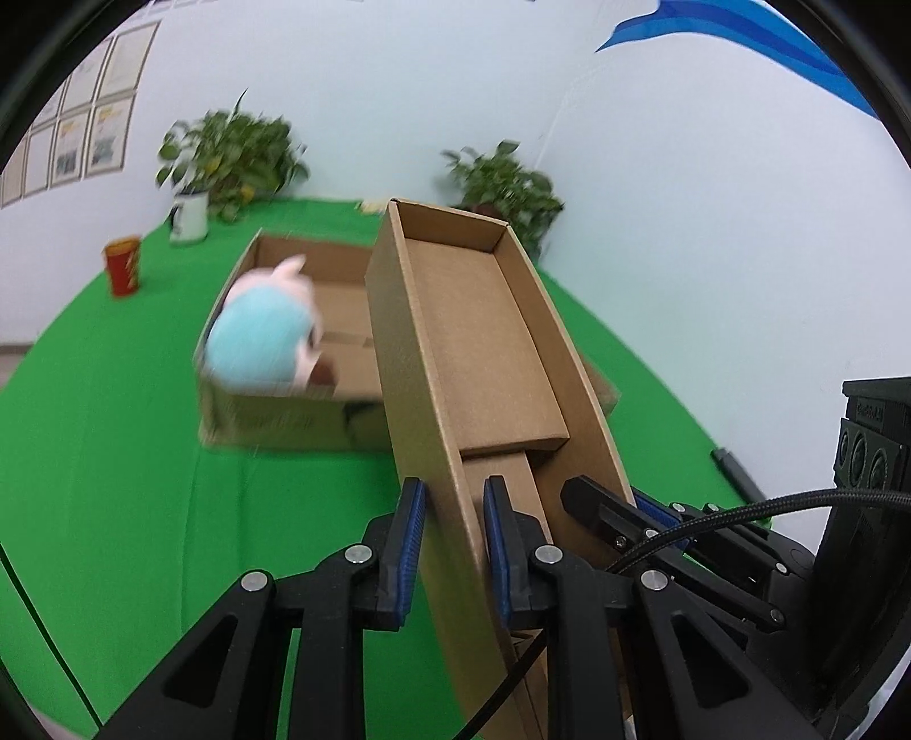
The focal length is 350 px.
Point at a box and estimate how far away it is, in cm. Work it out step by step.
Position in the image: (482, 373)
Endpoints: (397, 466), (604, 419)
Span in the image = √((604 - 397)² + (466 - 419)²) = 212 px
Physical span ≈ 9.3 cm
Distance = focal length × physical span / span in the image = 350 × 9.3 / 212 = 15.4 cm
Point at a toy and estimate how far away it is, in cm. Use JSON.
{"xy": [267, 332], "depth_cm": 24.4}
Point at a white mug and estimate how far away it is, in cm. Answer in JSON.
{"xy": [188, 219], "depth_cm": 51.8}
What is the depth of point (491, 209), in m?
1.078
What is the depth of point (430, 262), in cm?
18.9
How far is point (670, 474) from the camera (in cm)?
43.2
